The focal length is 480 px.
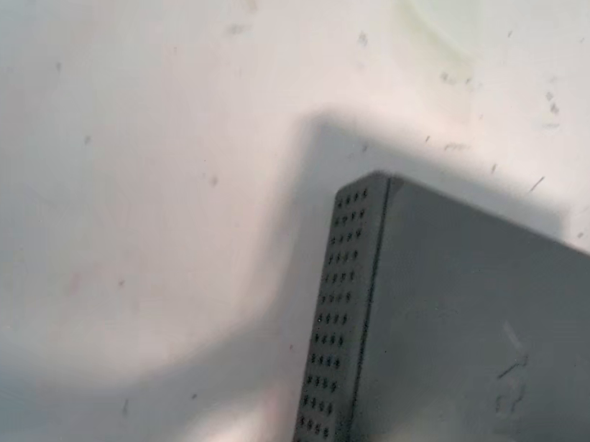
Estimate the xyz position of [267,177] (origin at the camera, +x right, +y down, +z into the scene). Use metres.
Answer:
(-0.006, -0.010, 0.136)

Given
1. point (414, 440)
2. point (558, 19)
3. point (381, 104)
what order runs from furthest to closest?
point (558, 19), point (381, 104), point (414, 440)

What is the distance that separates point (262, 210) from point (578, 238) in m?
0.129

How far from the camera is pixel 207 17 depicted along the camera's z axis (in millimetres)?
137

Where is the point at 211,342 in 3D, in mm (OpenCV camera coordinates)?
(-19, 28, 125)

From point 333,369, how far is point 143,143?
0.067 metres

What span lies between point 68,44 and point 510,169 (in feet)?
0.438

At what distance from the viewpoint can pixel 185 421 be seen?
121mm

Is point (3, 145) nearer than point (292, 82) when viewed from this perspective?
Yes

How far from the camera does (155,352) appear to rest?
121 mm

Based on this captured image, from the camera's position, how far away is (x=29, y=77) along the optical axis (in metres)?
0.122

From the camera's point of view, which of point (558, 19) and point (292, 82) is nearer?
point (292, 82)

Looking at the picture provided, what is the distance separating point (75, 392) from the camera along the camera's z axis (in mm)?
116

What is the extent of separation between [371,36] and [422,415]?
0.106m

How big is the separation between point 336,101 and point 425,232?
48 millimetres

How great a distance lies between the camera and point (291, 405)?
0.424 ft

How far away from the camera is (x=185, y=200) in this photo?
0.129 metres

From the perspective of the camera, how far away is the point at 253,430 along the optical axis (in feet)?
0.411

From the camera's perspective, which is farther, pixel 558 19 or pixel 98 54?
pixel 558 19

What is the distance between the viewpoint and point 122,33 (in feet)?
0.426

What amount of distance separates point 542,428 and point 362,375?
2.50 inches

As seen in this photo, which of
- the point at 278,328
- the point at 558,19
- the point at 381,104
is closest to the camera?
the point at 278,328

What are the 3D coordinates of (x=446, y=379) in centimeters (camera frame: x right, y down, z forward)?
(3.8, 3.8, 11.6)
